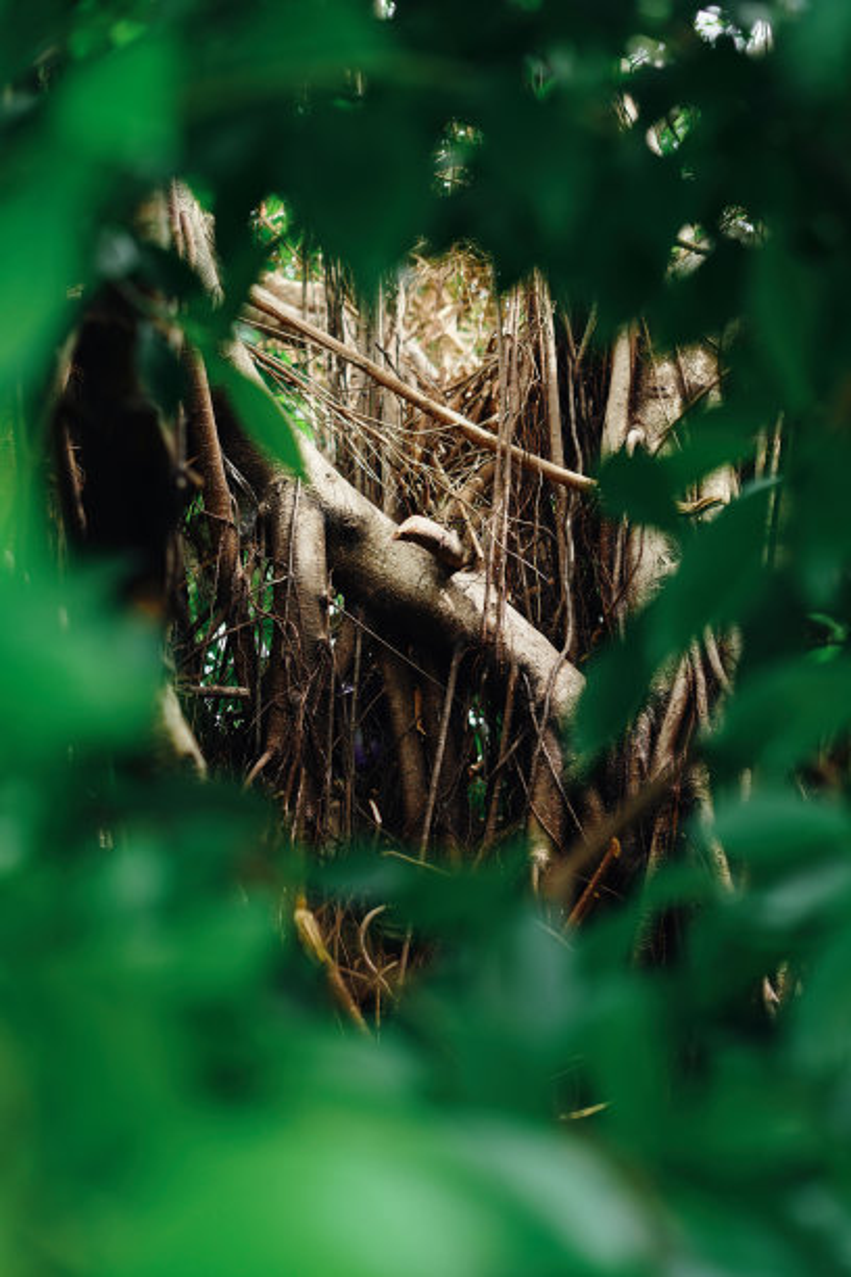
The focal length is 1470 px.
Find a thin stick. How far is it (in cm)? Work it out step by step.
Pixel: (414, 395)
Endpoints: (251, 295), (589, 491)
Apparent span = √((589 - 251)² + (491 - 295)²) = 391 px
True span ≈ 90.0 cm
Distance from the camera = focal length · true span / apparent span = 1470 · 90.0 / 391 = 338.4 cm
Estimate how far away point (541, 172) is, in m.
1.497
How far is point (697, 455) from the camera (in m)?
1.630
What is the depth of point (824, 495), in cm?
151.4
